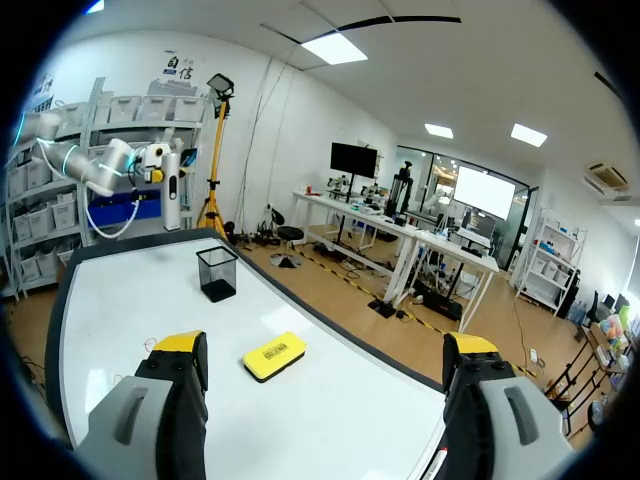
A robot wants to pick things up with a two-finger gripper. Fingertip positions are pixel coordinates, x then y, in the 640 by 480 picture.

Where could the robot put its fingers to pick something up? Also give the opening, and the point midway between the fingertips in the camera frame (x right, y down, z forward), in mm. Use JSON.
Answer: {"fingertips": [[264, 343], [290, 378]], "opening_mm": 87, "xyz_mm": [-83, 195, 312]}

